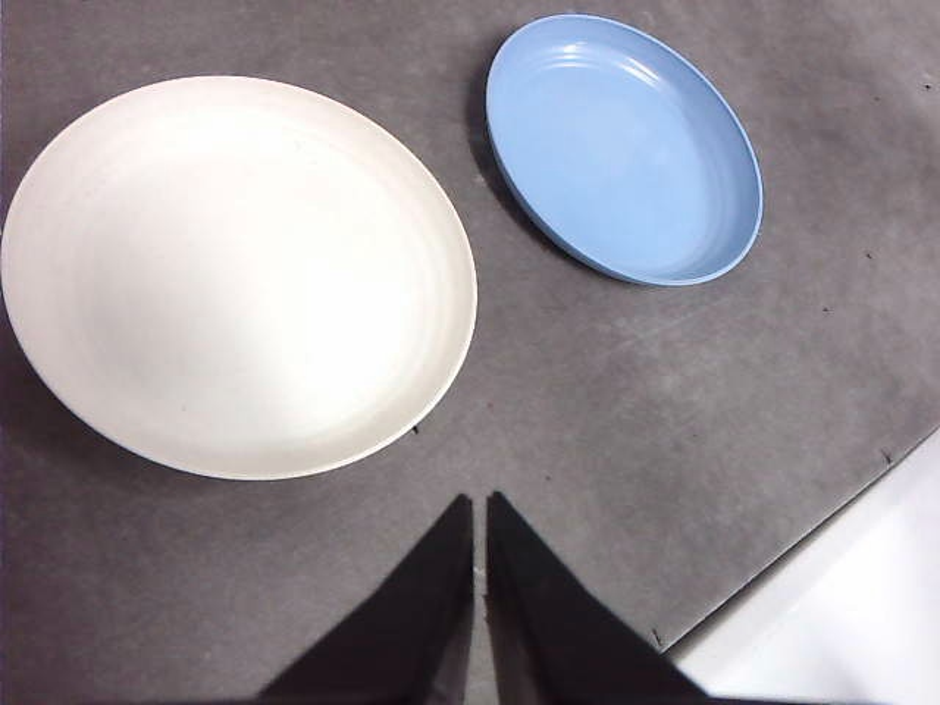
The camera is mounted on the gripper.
The white plate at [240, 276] lies roughly 0.237 m from the fingertips.
